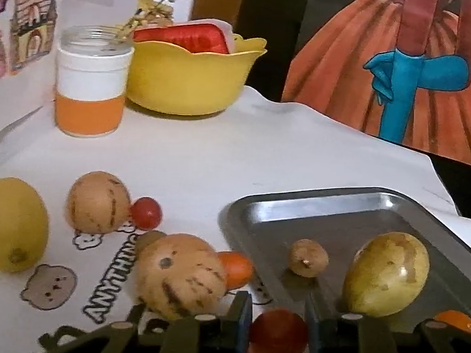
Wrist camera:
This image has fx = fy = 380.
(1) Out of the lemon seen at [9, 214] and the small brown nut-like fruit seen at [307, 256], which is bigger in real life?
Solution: the lemon
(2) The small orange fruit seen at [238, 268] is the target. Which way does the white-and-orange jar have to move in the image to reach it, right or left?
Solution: right
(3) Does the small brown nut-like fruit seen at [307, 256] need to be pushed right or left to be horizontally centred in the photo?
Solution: left
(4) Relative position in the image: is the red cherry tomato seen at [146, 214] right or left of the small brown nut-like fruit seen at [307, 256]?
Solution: left
